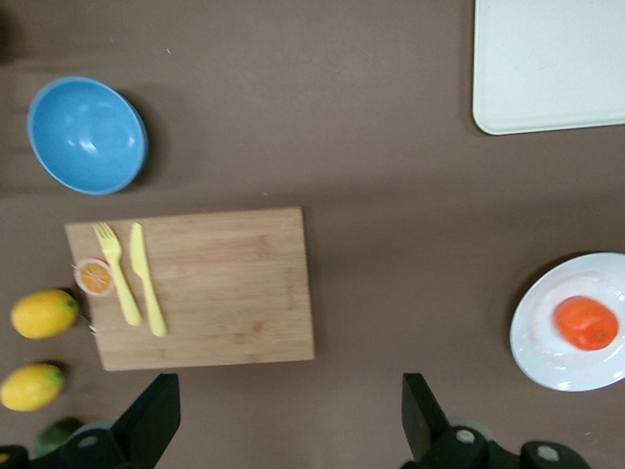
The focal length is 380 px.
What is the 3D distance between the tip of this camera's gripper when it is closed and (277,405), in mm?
501

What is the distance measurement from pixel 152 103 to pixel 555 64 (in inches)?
20.23

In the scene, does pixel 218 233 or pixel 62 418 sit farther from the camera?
pixel 62 418

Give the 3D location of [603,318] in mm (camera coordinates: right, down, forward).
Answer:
(393, 108, 513)

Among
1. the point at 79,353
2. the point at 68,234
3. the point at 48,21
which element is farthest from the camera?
the point at 79,353

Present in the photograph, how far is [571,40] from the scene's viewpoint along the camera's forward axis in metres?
0.463

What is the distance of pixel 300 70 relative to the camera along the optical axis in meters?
0.477

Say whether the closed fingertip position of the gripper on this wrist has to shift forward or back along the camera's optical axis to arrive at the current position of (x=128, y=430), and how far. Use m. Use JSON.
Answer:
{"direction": "back", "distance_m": 0.051}

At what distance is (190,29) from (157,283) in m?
0.342

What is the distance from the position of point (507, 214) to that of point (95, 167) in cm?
56.0

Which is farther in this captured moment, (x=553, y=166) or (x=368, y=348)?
(x=368, y=348)

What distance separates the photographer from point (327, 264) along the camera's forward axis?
1.799ft

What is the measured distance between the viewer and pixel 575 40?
0.463m

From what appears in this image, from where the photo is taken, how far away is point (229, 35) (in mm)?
466

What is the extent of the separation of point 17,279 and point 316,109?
1.660ft

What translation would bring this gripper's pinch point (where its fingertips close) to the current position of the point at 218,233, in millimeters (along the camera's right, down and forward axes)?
(-125, -70, 361)

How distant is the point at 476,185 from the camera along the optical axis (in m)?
0.515

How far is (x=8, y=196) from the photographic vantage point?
52.4 cm

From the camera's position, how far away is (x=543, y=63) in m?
0.470

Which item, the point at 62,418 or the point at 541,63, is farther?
the point at 62,418

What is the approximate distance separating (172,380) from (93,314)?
505 mm

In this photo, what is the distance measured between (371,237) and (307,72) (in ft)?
0.771

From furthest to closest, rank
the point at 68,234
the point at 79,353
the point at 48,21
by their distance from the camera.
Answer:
the point at 79,353 > the point at 68,234 > the point at 48,21

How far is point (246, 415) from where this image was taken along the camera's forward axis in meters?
0.623

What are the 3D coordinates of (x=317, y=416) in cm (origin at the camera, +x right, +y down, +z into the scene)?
(0.4, 29.4, 62.2)

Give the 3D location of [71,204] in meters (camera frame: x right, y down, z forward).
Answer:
(-0.342, -0.048, 0.527)

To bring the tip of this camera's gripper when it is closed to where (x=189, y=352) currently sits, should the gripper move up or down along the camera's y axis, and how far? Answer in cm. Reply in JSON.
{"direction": "down", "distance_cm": 11.2}
